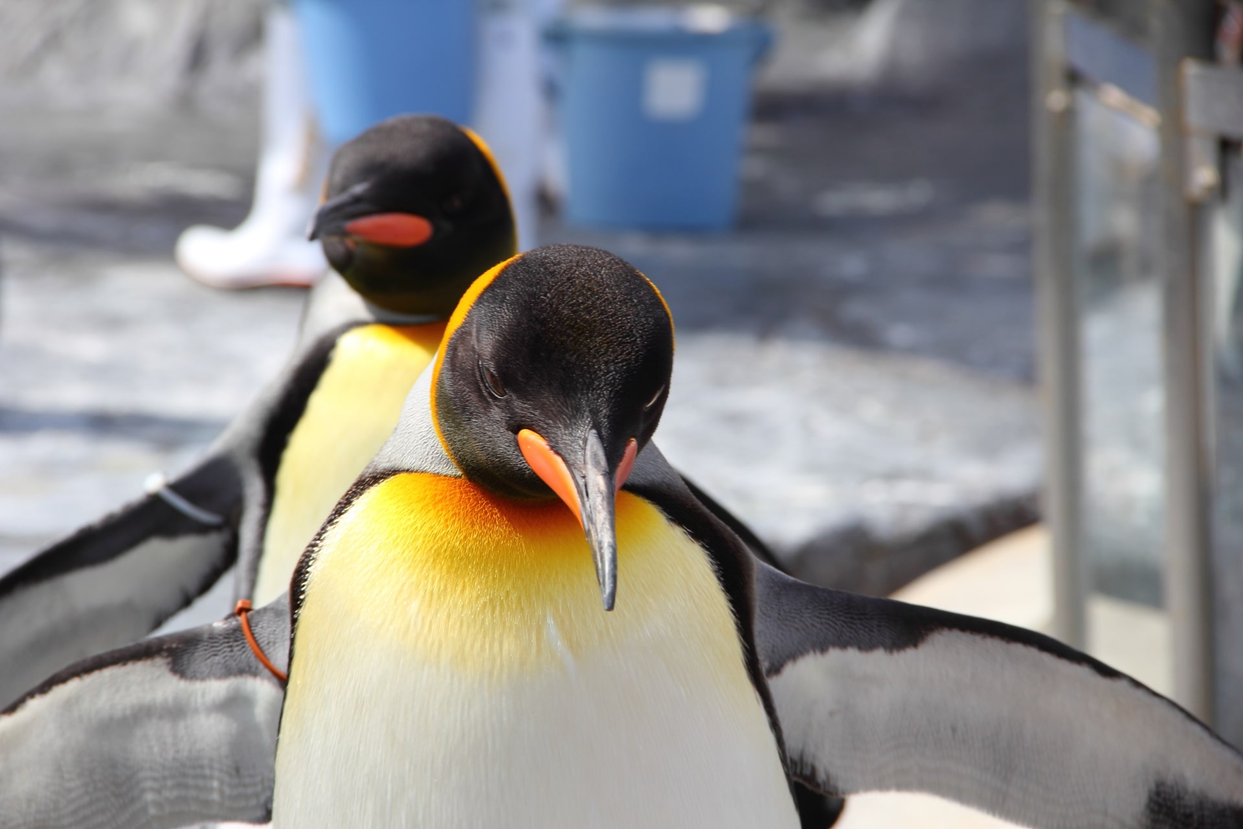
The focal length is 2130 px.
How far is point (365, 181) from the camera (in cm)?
90.9
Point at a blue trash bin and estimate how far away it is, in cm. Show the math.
Location: (655, 114)
Opposite edges: (640, 227), (670, 10)
Apparent size = √((670 - 640)² + (227 - 10)²) = 219 px
True size ≈ 29.0 cm
Depth = focal length × true size / apparent size = 2130 × 29.0 / 219 = 282.1 cm
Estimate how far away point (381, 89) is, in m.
2.264
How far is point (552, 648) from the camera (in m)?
0.696
